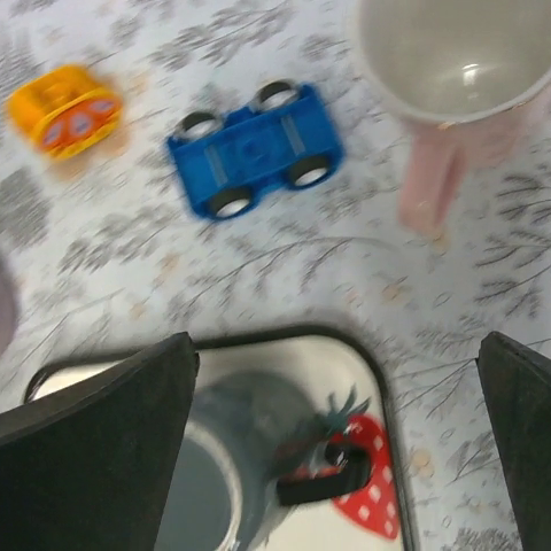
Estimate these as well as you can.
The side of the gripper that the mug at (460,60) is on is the right.
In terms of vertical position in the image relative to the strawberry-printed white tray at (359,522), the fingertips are further up.
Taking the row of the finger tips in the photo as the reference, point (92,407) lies below it.
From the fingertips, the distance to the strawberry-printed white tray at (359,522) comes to 187 millimeters.
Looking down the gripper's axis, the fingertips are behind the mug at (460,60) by 195 millimeters.
